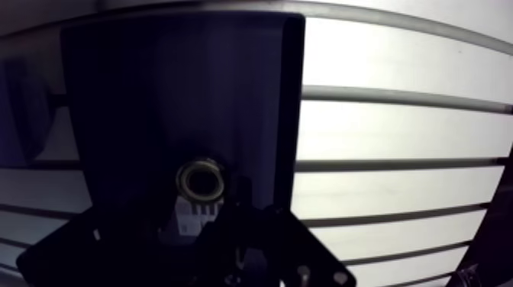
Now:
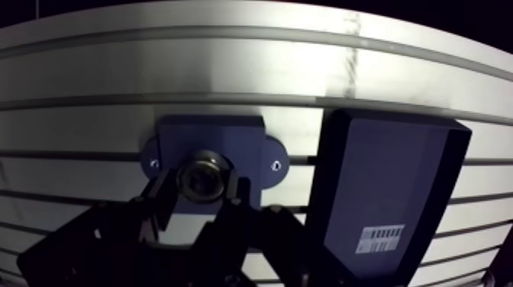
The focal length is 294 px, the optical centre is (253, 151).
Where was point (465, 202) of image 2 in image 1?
[377, 170]
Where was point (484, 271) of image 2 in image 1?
[448, 276]
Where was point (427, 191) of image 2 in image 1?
[271, 144]
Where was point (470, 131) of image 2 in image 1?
[301, 17]
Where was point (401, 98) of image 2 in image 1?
out of view
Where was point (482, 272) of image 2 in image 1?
[446, 277]
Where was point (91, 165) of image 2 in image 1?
out of view
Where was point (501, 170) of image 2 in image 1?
[446, 117]
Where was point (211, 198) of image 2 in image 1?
moved
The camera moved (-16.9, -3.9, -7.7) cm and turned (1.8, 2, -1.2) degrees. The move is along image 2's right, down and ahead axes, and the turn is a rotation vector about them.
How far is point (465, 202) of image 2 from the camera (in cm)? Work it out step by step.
Match in image 1: (377, 170)
Lens distortion: too large to triangulate
Estimated depth ≈ 27.7 cm
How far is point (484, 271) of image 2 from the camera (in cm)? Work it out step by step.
Match in image 1: (448, 276)
Lens distortion: too large to triangulate
Estimated depth ≈ 34.6 cm
